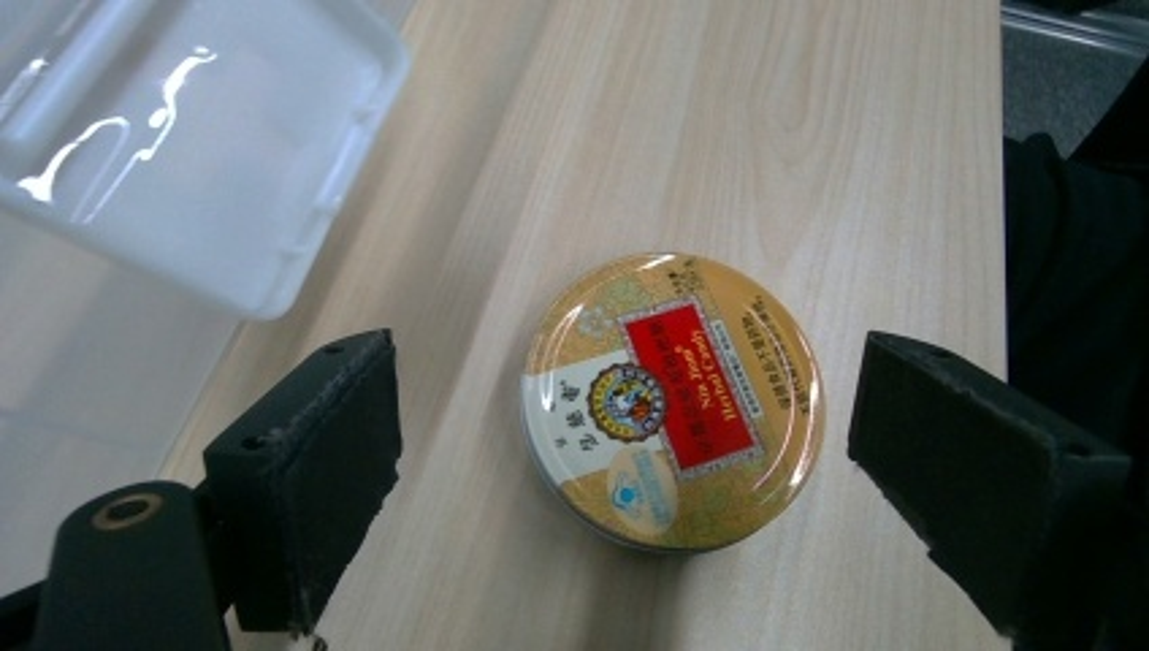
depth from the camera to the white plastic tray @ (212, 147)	10.2 centimeters
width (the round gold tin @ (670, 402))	6.8 centimeters
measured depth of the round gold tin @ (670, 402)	13.3 centimeters
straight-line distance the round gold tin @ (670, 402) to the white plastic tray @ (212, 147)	10.3 centimeters
